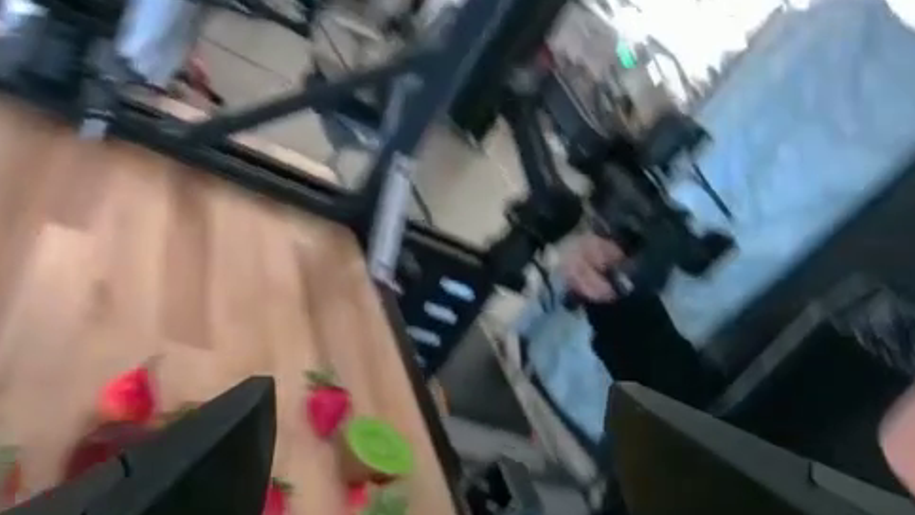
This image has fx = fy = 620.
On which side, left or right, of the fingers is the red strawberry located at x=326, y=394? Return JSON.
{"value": "left"}
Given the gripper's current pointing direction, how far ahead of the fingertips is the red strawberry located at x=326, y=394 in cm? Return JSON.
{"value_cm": 30.3}
